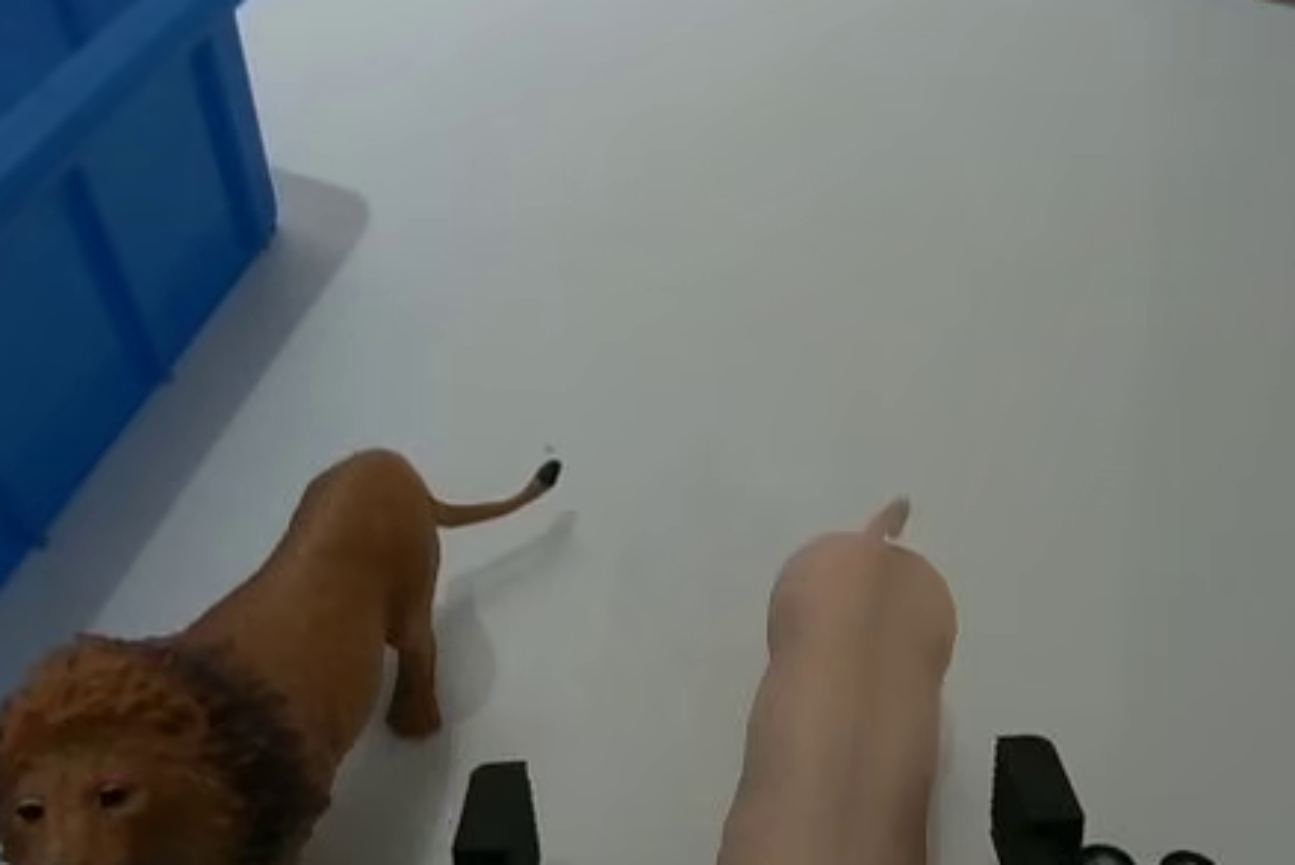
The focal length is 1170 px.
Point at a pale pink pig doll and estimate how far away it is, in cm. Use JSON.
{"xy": [842, 727], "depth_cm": 17.0}
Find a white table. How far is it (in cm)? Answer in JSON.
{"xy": [1266, 314], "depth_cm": 30.8}
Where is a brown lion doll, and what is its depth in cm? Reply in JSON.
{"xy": [231, 683], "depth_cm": 13.6}
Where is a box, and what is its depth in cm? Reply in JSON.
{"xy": [1, 225], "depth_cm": 18.5}
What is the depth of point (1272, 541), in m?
0.256
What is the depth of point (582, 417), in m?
0.261
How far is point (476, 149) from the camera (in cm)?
32.3
